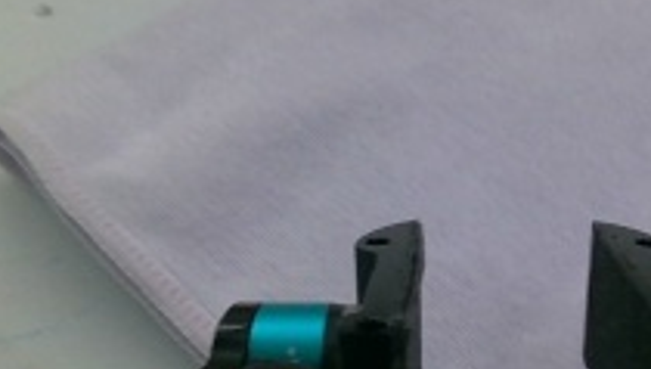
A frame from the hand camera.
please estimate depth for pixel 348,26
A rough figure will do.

approx. 22 cm

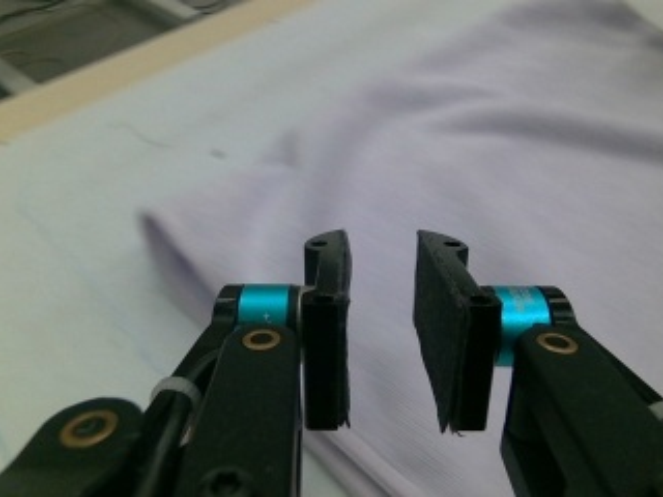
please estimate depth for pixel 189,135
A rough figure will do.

approx. 26 cm

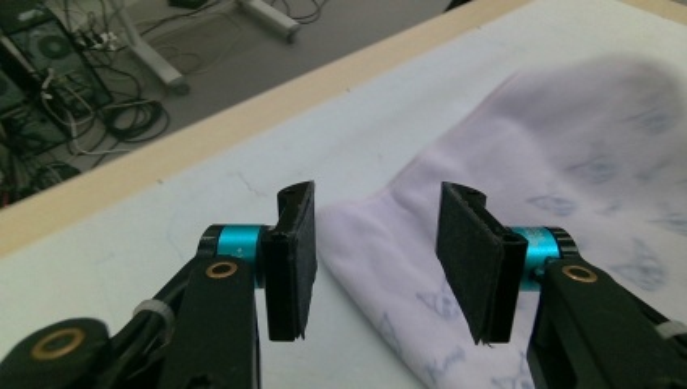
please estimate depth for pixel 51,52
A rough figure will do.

approx. 119 cm

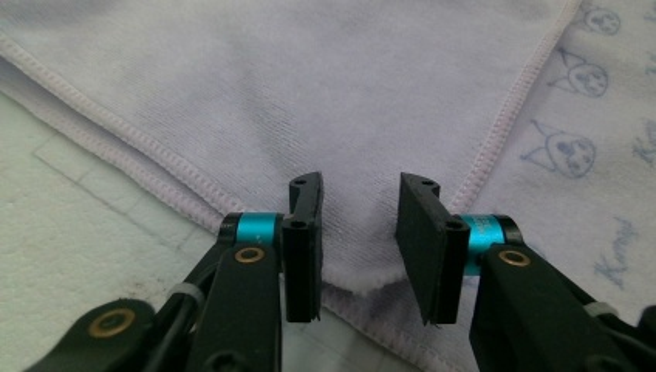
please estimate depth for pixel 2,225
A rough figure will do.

approx. 11 cm

